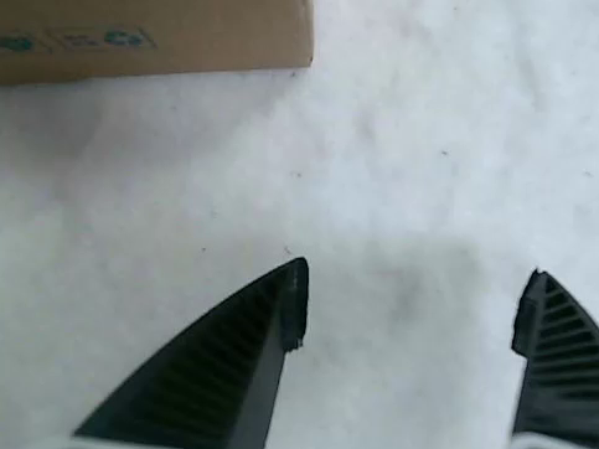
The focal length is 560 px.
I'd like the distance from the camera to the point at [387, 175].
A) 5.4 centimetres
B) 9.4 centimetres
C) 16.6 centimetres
C)
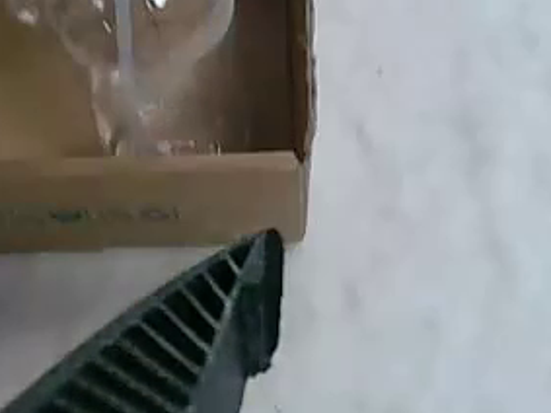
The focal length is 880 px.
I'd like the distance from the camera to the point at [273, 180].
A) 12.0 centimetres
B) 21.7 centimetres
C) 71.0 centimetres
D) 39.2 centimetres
B)
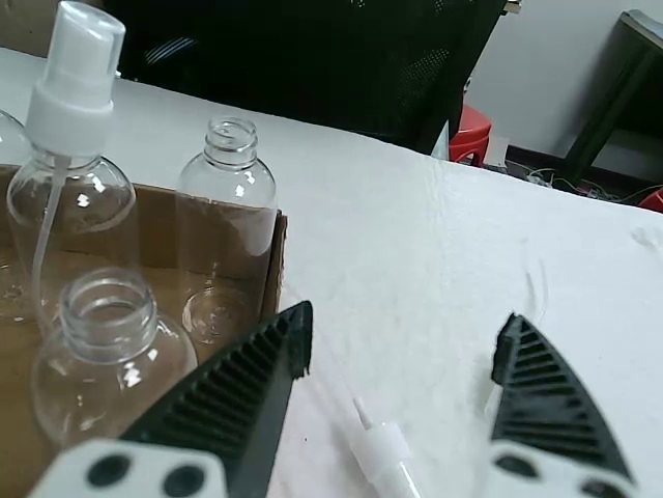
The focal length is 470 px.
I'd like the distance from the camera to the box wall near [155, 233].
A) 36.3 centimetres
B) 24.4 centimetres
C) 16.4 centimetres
B)
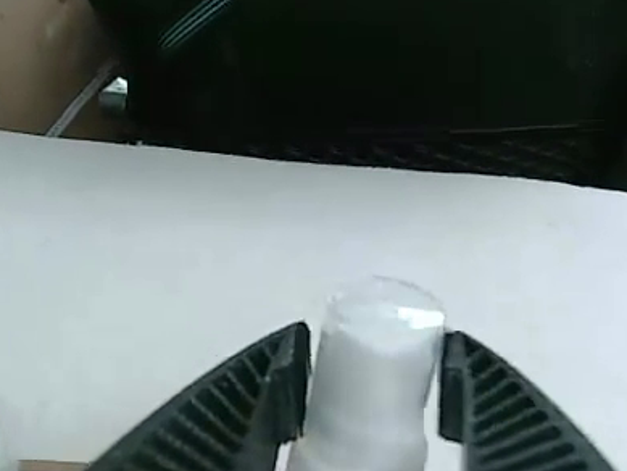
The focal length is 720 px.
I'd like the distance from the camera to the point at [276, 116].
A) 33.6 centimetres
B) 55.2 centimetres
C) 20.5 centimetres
B)
